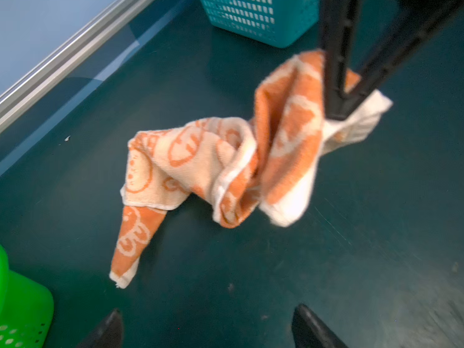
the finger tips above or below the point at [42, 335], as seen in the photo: above
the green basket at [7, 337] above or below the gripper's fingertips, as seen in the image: below
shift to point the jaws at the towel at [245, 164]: 1.1 inches right, 1.5 inches up
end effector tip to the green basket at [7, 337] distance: 8.0 inches
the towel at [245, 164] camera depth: 5.6 inches
